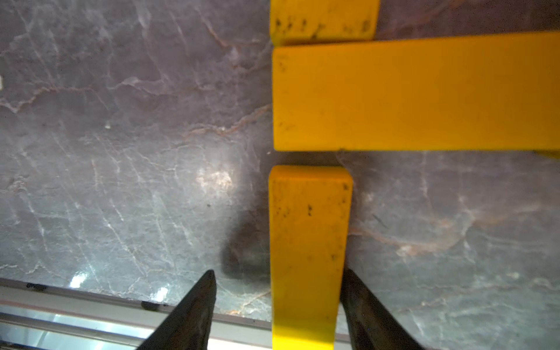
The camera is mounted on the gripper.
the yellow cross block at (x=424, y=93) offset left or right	Right 0.043 m.
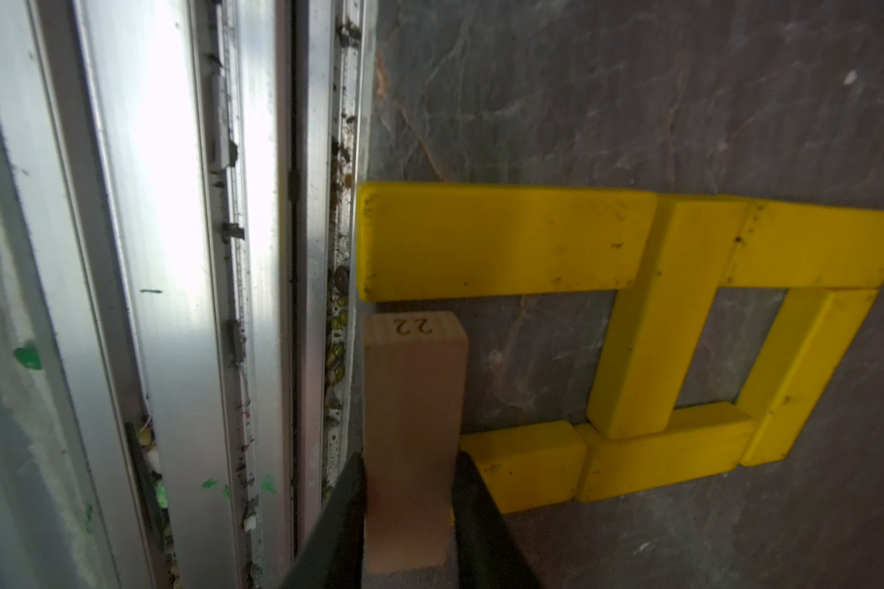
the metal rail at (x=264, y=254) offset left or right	Left 0.042 m.
